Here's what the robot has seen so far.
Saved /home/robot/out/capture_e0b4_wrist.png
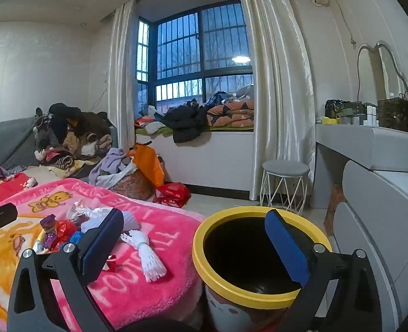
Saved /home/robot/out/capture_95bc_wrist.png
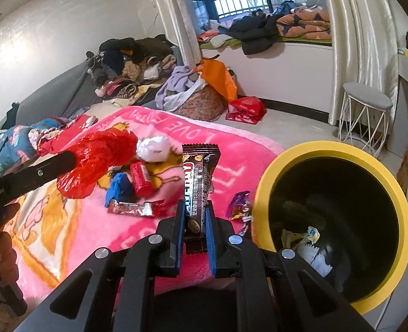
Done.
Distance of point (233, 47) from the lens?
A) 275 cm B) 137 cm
B

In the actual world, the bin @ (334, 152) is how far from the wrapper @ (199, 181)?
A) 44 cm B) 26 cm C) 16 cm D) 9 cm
B

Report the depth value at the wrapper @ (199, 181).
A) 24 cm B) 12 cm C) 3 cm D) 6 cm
B

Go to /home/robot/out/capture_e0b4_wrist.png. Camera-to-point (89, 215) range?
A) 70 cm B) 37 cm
B

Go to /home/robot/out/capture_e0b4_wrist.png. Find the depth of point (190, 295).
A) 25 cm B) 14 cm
A

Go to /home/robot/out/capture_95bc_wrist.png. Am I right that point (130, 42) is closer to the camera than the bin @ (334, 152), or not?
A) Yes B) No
B

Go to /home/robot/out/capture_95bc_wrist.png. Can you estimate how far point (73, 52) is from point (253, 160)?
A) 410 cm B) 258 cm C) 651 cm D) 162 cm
B

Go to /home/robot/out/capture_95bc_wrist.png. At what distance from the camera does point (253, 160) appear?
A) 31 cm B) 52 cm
A

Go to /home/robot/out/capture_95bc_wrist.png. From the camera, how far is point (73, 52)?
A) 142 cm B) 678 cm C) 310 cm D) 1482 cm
A

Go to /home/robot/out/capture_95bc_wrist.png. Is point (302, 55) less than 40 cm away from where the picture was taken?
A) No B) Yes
A

